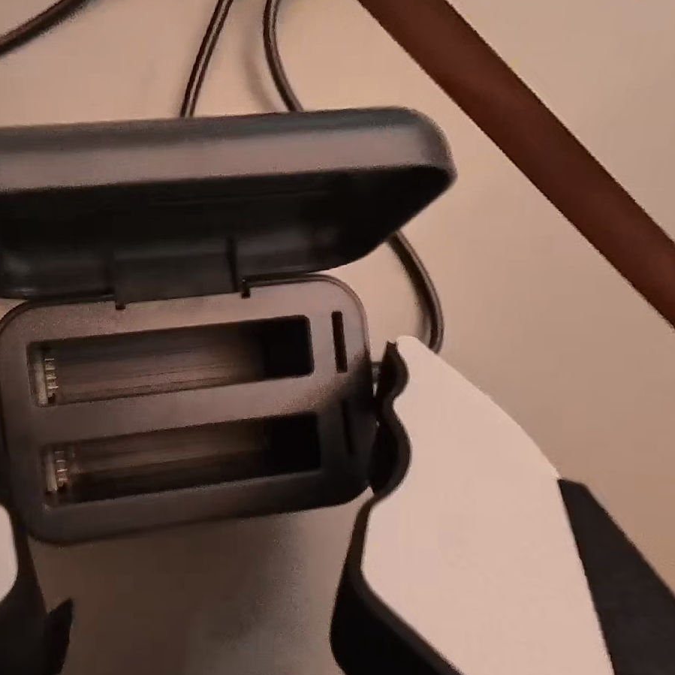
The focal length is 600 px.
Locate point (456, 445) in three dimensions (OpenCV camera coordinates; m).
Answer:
(0.016, 0.017, 0.100)

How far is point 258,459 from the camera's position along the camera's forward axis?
12.9 cm

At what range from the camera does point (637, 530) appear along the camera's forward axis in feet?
0.689

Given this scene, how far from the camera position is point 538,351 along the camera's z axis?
0.661 ft

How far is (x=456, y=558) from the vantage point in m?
0.079

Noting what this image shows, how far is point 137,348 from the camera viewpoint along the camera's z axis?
11.9cm

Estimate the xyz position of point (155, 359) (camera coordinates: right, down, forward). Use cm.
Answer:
(-3.9, 0.5, 12.1)

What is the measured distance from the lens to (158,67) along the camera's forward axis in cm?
16.6

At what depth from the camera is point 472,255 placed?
0.196 metres

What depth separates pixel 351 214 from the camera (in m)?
0.118

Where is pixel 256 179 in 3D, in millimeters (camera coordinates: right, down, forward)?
(-13, -22, 87)

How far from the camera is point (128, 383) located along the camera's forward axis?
0.119m
